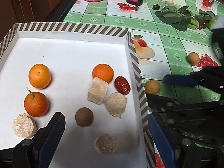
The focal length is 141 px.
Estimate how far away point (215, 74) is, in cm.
15.5
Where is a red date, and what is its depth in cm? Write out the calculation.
Pixel: (122, 85)
Edge pixels: (117, 76), (126, 94)
Size in pixels = √((126 − 117)² + (94 − 76)²) = 20 px
Real size ≈ 2.9 cm
Depth = focal length × real size ÷ size in pixels = 141 × 2.9 ÷ 20 = 20.4 cm
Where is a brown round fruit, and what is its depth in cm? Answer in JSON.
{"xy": [84, 116], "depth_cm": 15.7}
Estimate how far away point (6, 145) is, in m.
0.129
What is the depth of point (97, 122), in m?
0.171
